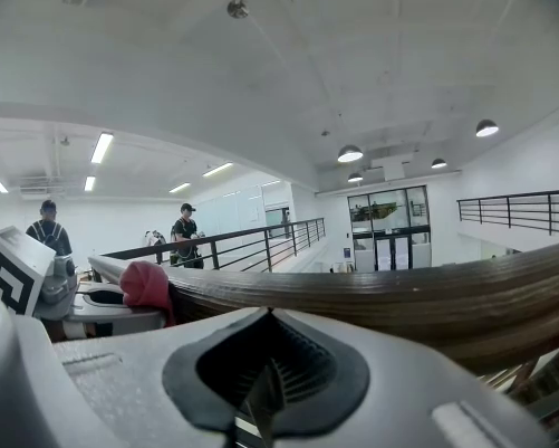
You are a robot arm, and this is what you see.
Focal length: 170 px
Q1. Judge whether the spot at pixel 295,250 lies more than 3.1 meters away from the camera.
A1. yes

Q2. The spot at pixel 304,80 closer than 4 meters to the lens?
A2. yes

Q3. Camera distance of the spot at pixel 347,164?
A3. The spot at pixel 347,164 sits about 6.60 meters away.

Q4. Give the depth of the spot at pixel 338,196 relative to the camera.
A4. Roughly 7.14 meters from the viewpoint.

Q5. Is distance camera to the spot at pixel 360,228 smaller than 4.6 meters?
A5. no

